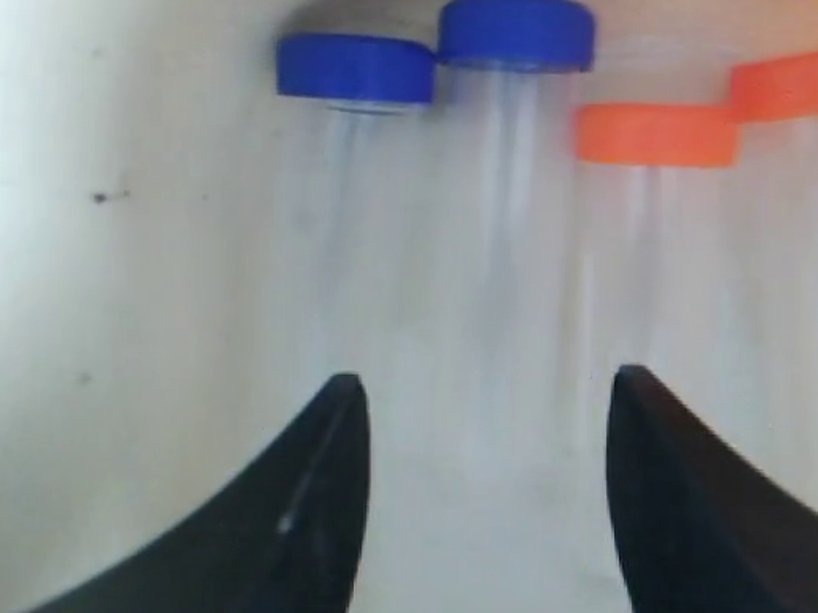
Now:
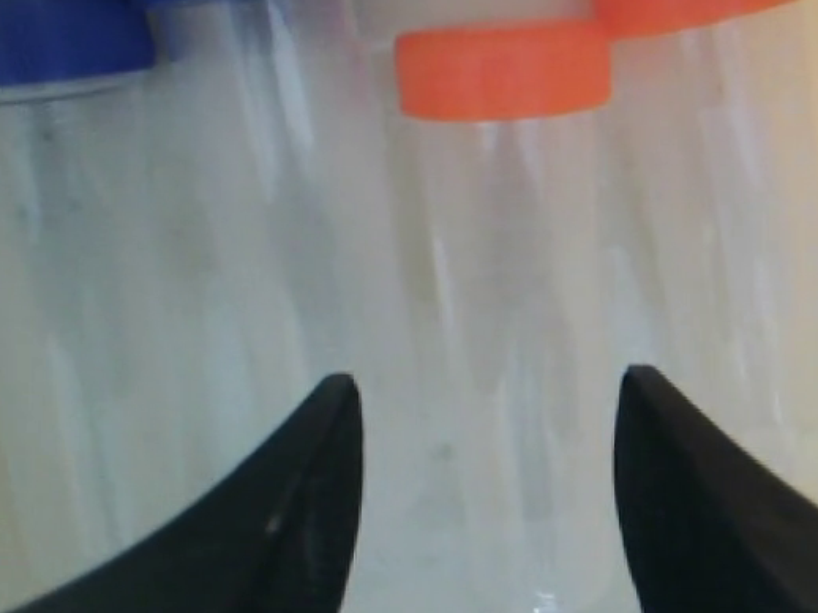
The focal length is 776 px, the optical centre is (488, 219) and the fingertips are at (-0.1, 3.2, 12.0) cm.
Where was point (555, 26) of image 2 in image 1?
[697, 108]
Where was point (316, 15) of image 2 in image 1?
[552, 92]
